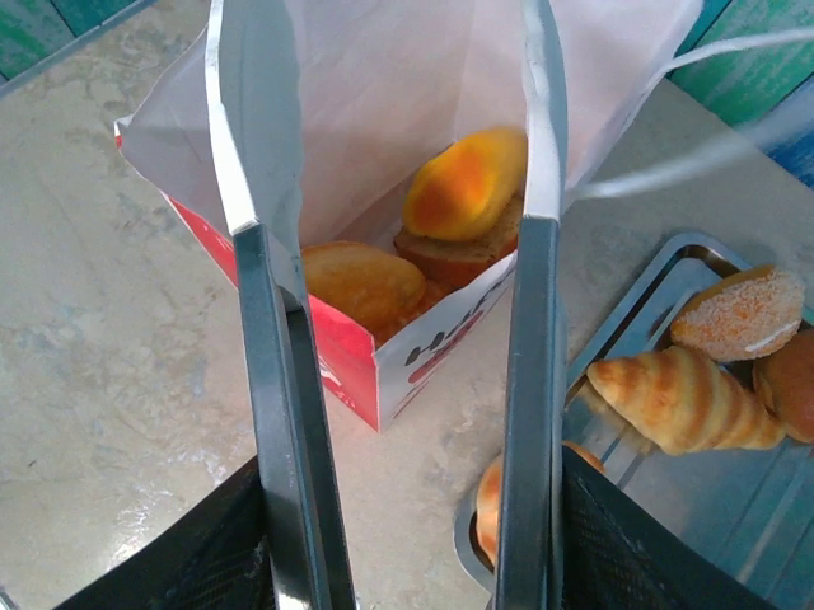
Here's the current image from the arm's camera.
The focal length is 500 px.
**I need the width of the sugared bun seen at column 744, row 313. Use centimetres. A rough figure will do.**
Approx. 7 cm

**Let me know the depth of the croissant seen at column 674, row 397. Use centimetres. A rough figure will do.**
Approx. 36 cm

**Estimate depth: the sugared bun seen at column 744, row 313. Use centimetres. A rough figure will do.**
Approx. 37 cm

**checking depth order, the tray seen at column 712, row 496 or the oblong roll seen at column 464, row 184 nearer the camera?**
The oblong roll

